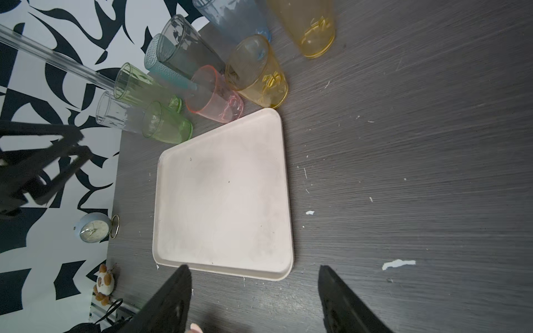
Which side of the fingers is the tray at (x=221, y=195) on, and how far over? Tell me briefly.
Maybe 7.8cm to the left.
How far ahead of the fingertips is the tray at (x=221, y=195), measured along the gripper's pointing direction? Tell me briefly.
25.4cm.
